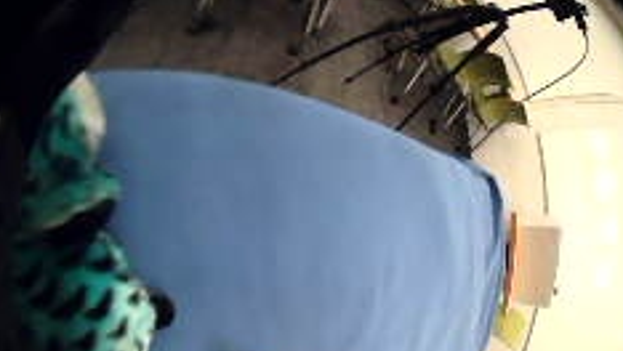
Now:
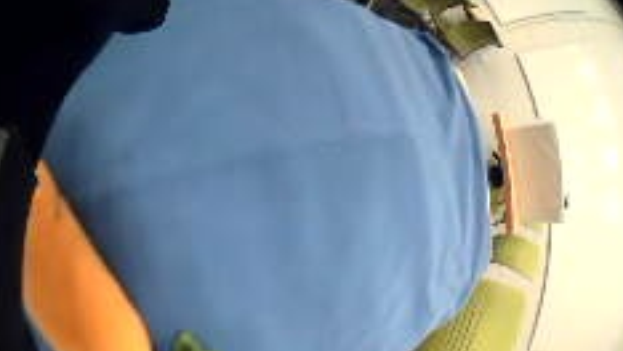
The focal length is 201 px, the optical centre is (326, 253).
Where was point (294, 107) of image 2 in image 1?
[427, 306]
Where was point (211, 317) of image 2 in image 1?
out of view
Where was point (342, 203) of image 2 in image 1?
[428, 350]
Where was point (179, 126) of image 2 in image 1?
[387, 333]
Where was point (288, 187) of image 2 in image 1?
out of view
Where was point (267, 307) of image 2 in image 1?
out of view
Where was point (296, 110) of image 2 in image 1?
[428, 307]
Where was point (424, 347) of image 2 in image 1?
out of view
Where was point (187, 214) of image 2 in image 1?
out of view
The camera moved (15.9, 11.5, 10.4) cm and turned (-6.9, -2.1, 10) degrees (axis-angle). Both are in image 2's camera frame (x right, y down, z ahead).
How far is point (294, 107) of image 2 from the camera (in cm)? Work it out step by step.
Match in image 1: (427, 306)
Lens distortion: too large to triangulate
Depth ≈ 11.7 cm
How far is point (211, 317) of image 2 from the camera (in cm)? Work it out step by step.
Match in image 1: out of view, so can't triangulate
Depth ≈ 10.7 cm
